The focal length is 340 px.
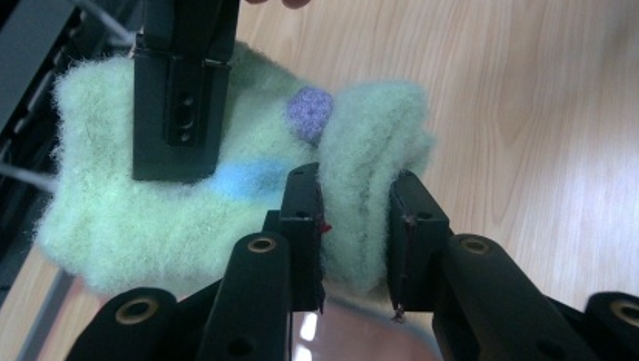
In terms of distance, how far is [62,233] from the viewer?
0.118 m

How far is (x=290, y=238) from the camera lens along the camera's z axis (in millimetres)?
74

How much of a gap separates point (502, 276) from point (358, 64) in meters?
0.284

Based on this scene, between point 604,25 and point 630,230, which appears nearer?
point 630,230

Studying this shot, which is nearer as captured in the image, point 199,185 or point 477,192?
point 199,185

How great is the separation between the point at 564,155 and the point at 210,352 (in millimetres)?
259

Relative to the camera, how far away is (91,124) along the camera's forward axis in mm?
115

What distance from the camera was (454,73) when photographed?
0.277 meters

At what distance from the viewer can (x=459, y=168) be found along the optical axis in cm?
24.8

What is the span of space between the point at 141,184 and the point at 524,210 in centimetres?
22.7

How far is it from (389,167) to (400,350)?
175 mm

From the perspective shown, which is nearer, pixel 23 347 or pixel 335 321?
pixel 335 321

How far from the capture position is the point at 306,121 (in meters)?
0.100

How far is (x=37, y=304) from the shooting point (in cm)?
35.5

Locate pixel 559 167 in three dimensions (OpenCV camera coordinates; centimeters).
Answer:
(16.2, -0.9, 22.5)

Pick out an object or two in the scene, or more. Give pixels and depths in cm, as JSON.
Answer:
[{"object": "green sock", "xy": [223, 188], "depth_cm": 9.8}]

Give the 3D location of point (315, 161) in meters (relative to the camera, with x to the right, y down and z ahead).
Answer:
(-0.001, -0.006, 0.103)

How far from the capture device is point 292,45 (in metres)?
0.355
